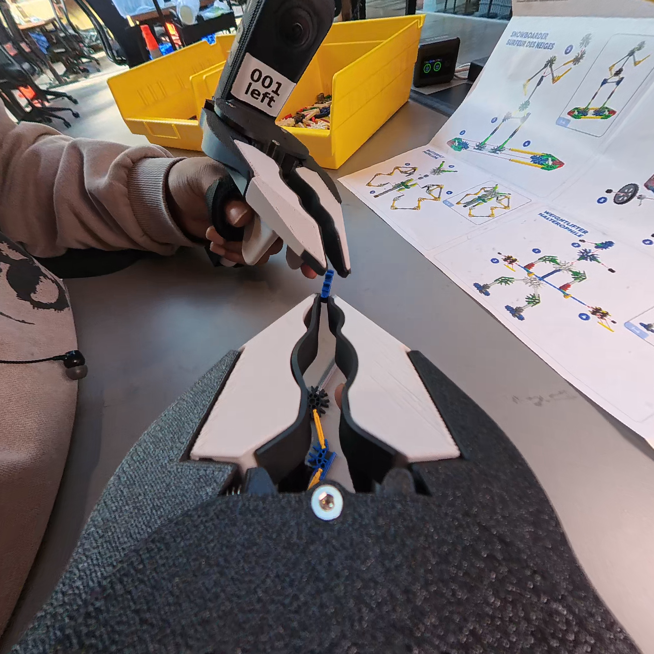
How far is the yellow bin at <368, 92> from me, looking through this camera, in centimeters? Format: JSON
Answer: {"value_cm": 36.6}
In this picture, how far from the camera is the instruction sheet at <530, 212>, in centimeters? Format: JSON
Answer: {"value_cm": 27.6}
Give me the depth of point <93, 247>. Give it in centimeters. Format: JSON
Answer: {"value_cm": 30.7}
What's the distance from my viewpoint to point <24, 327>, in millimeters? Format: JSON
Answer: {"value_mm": 205}
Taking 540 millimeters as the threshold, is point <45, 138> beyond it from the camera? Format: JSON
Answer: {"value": false}
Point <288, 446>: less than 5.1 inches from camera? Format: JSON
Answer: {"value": true}
